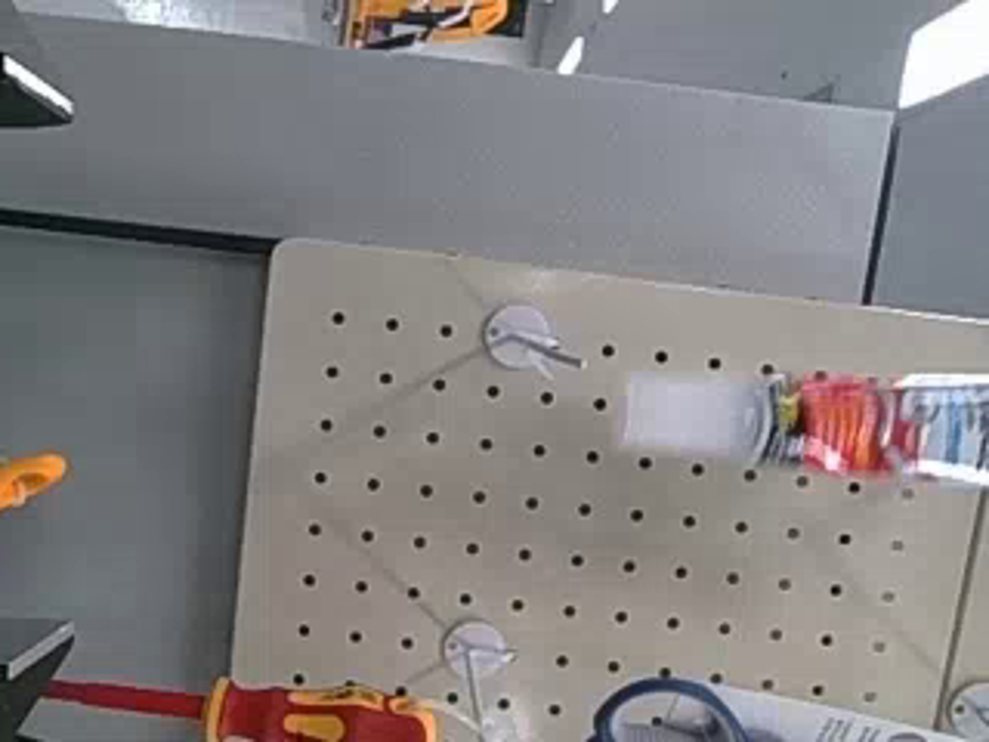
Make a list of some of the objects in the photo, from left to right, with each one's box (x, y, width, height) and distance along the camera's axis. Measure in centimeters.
white pegboard hook: [442, 621, 74, 121]; 36.7 cm
white pegboard hook: [482, 303, 102, 77]; 35.4 cm

